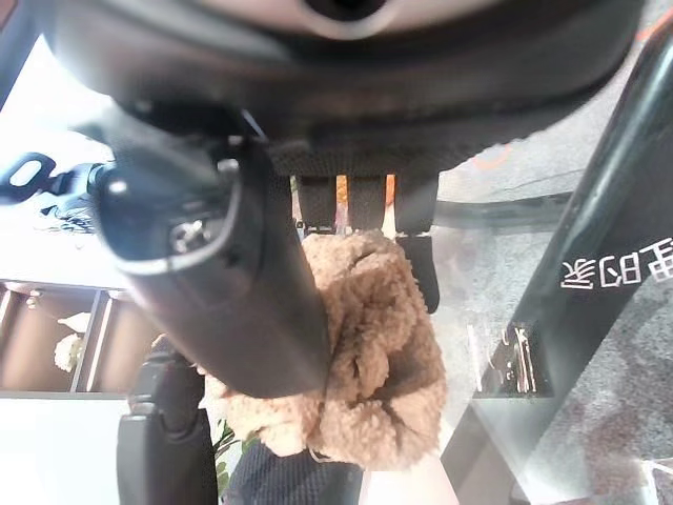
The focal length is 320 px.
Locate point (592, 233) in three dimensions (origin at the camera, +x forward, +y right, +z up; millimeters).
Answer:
(231, 190, 22)

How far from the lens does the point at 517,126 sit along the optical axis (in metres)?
0.058

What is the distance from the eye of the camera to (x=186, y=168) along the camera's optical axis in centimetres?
5.2

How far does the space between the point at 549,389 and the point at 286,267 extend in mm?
290

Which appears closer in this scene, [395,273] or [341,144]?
[341,144]

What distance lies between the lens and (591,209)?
233 millimetres

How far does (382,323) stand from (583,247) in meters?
0.229

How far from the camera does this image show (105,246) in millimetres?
50

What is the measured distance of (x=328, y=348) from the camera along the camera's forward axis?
0.087 metres

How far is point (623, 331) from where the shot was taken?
0.213 meters

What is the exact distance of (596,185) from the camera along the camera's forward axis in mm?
233

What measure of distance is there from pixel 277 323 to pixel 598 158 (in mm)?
285

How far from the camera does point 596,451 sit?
8.64 inches

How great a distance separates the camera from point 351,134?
57 mm

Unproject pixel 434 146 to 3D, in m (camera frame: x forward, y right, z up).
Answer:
(0.062, 0.020, 0.023)

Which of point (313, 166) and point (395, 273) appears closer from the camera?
point (313, 166)

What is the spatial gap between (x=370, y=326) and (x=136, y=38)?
77 mm

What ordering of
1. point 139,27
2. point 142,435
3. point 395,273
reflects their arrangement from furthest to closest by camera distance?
point 142,435 → point 395,273 → point 139,27

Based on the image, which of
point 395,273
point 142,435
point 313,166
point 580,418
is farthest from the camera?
point 580,418

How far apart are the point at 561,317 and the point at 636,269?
62mm

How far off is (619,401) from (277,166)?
27.4 cm

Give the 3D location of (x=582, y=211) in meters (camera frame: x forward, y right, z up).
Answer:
(0.238, 0.188, 0.039)

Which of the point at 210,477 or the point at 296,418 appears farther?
the point at 210,477
